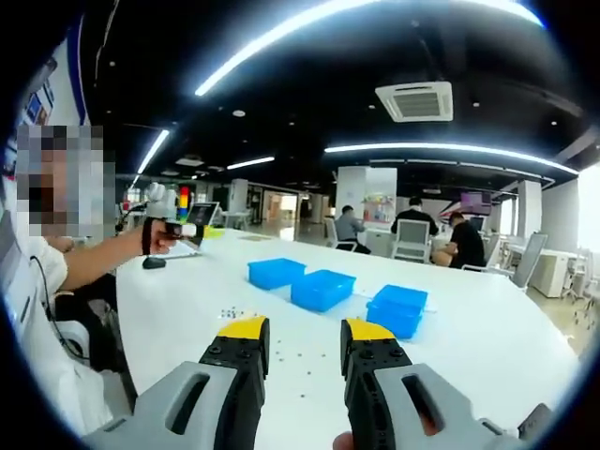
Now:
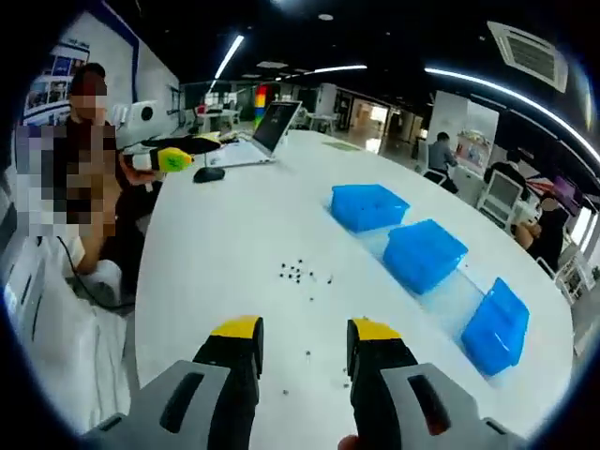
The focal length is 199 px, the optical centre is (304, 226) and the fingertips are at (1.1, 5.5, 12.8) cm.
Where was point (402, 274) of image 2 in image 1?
[306, 304]
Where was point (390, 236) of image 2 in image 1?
[292, 285]
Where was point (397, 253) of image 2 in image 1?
[299, 293]
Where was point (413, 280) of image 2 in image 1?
[315, 305]
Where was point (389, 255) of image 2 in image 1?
[294, 296]
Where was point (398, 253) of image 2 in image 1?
[300, 293]
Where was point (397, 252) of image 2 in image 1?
[299, 293]
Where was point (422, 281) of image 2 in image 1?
[322, 304]
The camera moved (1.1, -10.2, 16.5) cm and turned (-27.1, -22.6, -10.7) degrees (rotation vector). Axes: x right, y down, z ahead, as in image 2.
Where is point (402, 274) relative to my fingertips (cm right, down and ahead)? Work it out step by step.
Same point in image 1: (306, 304)
Lens distortion: significant, but it mostly cancels in the depth
Corrected for the turn = (306, 304) rotated by (27.1, 22.6, 10.7) degrees = (381, 214)
Shift in y = 214 - 274 = -60 px
Pixels from centre = 214 - 226 = -12 px
Depth = (focal length * move down - pixels from centre * move ahead) / shift = (199 * (-10.2) - (-12) * 16.5) / (-60) = (-2029.8 - (-198)) / (-60) = -1831.8 / (-60) = 30.5 cm
Right of the camera ~ 16.9 cm
Down from the camera ~ 8.2 cm
From the fingertips = (right, down, depth) - fingertips = (16.9, 8.2, 30.5) - (1.1, 5.5, 12.8) = (15.8, 2.7, 17.7) cm
Is that point where the fingertips would close? no
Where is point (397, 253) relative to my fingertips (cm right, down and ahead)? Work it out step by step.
Same point in image 1: (299, 293)
Lens distortion: small
Corrected for the turn = (299, 293) rotated by (27.1, 22.6, 10.7) degrees = (377, 202)
Shift in y = 202 - 253 = -51 px
Pixels from centre = 202 - 226 = -24 px
Depth = (focal length * move down - pixels from centre * move ahead) / shift = (199 * (-10.2) - (-24) * 16.5) / (-51) = (-2029.8 - (-396)) / (-51) = -1633.8 / (-51) = 32.0 cm
Right of the camera ~ 16.5 cm
Down from the camera ~ 4.7 cm
From the fingertips = (right, down, depth) - fingertips = (16.5, 4.7, 32.0) - (1.1, 5.5, 12.8) = (15.4, -0.8, 19.2) cm
Is that point where the fingertips would close? no
